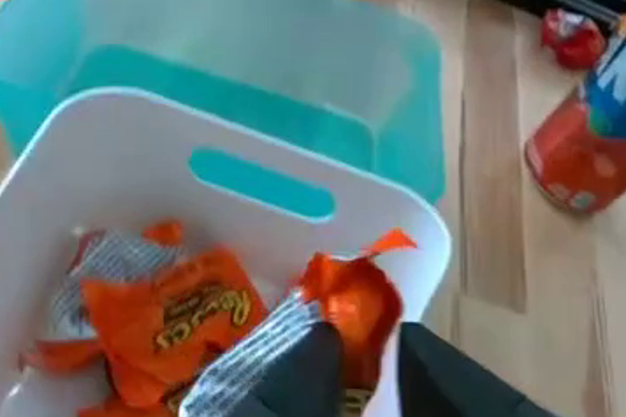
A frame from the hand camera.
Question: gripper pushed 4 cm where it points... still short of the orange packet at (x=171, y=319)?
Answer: Yes.

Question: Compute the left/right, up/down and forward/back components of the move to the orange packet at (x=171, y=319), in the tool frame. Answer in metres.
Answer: 0.065 m left, 0.038 m down, 0.090 m forward.

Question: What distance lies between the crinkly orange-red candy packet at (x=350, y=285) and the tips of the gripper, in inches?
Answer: Roughly 0.5 in.

